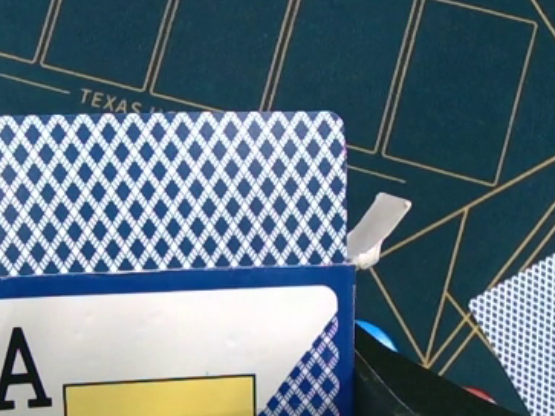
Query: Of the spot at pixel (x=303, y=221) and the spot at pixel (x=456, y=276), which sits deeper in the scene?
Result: The spot at pixel (x=456, y=276)
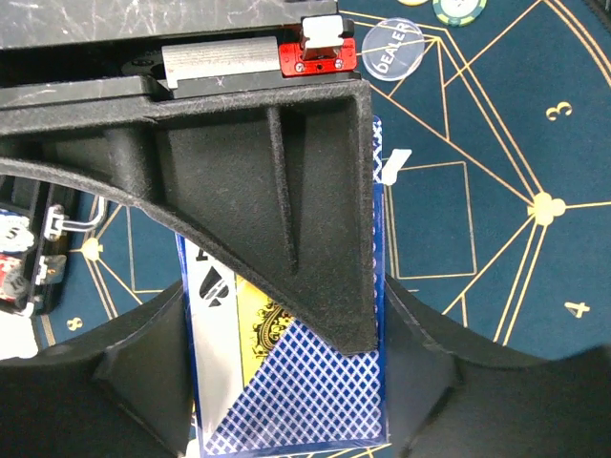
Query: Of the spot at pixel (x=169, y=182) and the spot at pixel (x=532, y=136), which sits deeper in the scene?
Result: The spot at pixel (x=532, y=136)
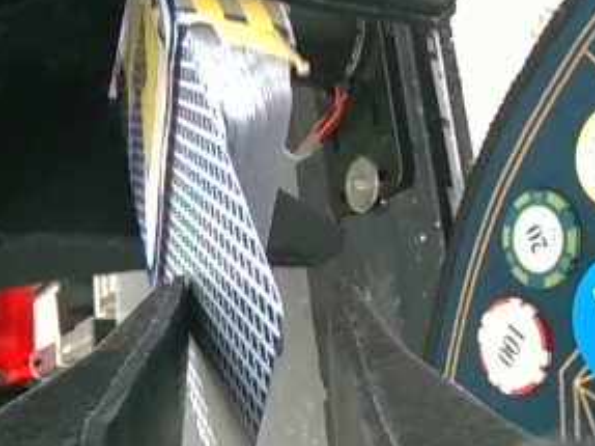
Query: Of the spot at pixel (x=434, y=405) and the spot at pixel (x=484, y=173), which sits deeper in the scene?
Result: The spot at pixel (x=484, y=173)
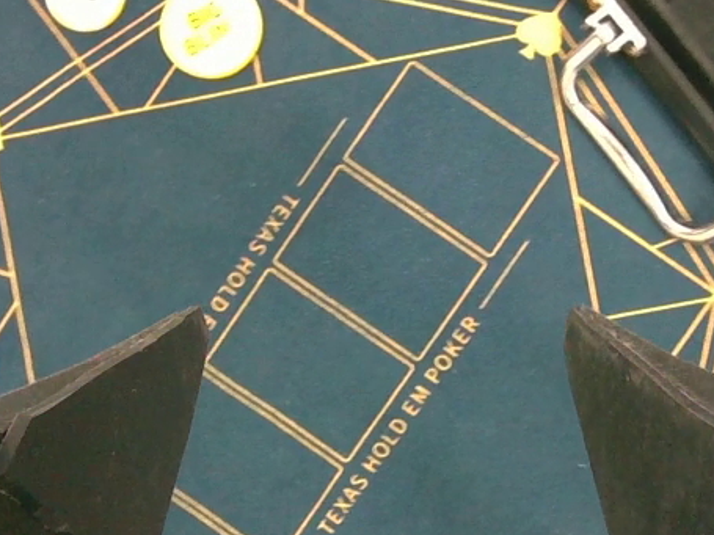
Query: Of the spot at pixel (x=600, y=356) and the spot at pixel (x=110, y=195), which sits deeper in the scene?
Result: The spot at pixel (x=110, y=195)
